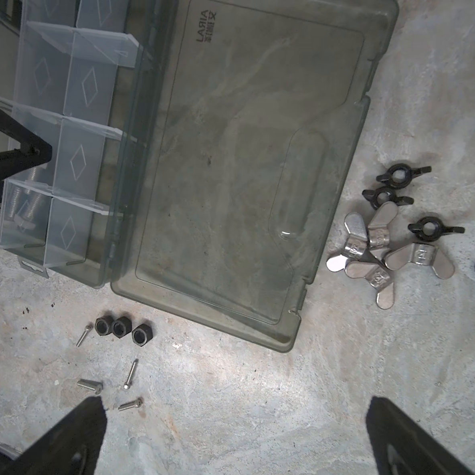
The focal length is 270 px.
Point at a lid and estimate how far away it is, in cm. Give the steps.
Location: (229, 199)
Edges: (157, 119), (345, 178)
Span in the image = sqrt((345 - 157)^2 + (178 - 119)^2) = 197 px
Actual span: about 20.7 cm
Distance = focal length * actual span / span in the image = 270 * 20.7 / 197 = 28.4 cm
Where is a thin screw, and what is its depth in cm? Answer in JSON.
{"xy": [136, 403], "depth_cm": 33.8}
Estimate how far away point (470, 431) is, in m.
0.24
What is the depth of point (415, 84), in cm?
23.0
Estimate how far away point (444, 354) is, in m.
0.24
